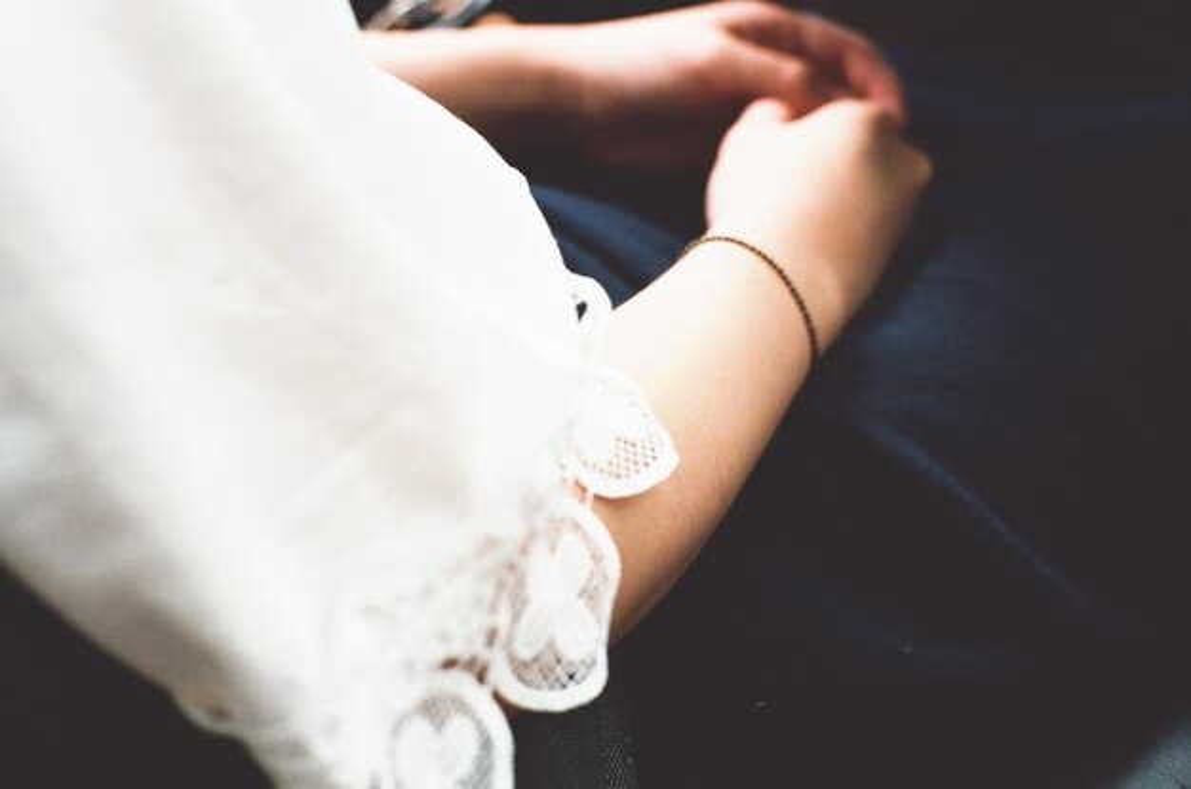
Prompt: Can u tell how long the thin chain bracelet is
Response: About 2.2 inches.

